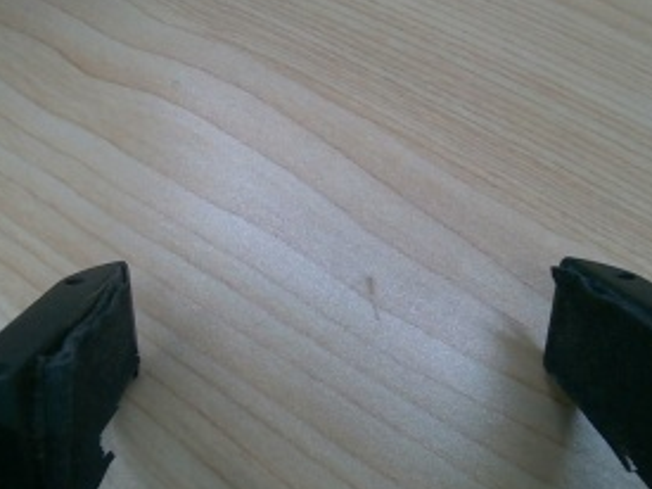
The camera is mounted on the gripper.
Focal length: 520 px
lens-to-spot at (155,84) distance (millimetres): 139
distance from camera to the spot at (195,172) (millimetres): 126
front-most of the spot at (181,390), the spot at (425,89): spot at (181,390)
the spot at (394,300) distance from viewpoint (millimetres): 113
